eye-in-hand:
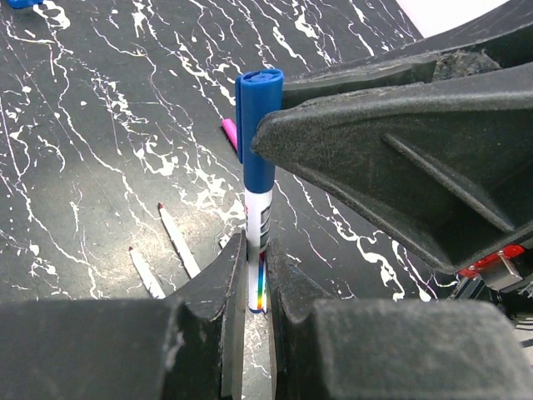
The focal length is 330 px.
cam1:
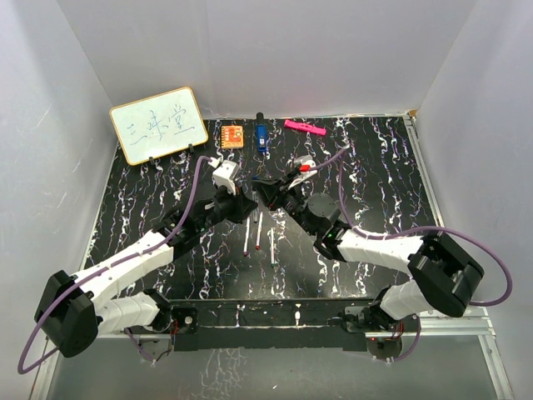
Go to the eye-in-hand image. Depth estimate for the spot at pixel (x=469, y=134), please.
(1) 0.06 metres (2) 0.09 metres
(2)
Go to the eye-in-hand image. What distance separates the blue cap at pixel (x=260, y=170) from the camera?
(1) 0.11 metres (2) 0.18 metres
(1)
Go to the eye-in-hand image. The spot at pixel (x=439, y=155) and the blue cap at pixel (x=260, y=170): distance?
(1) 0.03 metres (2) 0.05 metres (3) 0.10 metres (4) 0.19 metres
(2)
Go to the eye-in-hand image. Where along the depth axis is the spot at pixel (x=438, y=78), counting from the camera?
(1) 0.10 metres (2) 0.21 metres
(1)
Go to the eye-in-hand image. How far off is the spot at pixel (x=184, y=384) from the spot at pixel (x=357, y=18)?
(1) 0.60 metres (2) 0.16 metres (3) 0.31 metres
(1)
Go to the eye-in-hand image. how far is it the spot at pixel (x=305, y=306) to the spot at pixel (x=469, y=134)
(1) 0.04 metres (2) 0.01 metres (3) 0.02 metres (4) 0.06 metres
(4)
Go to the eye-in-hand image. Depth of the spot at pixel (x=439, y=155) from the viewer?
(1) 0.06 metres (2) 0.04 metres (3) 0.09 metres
(3)
